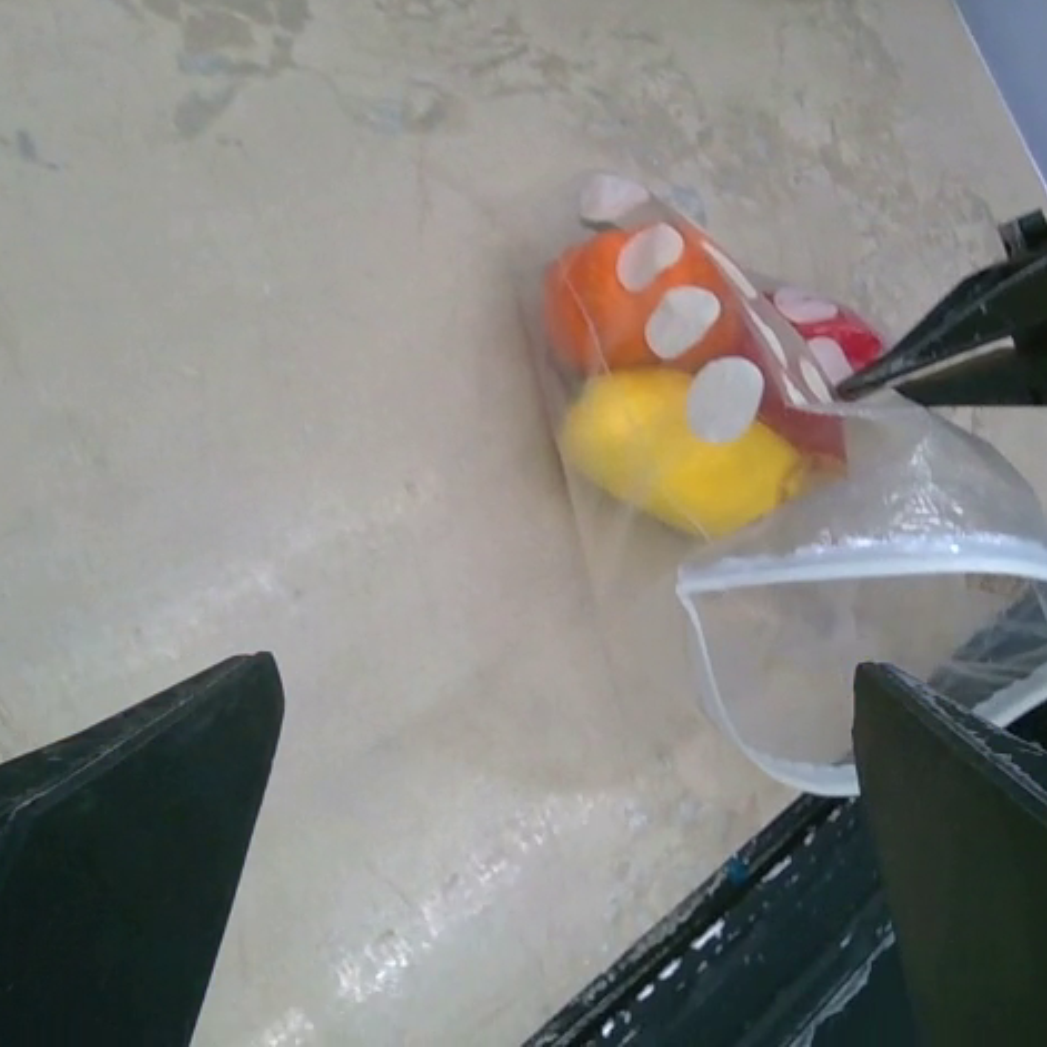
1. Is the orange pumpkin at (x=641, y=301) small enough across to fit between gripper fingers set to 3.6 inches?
yes
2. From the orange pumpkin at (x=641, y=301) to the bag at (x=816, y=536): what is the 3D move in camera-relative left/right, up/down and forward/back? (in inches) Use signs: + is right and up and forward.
+1.9, -3.4, -3.2
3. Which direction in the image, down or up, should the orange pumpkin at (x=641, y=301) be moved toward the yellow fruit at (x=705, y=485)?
down
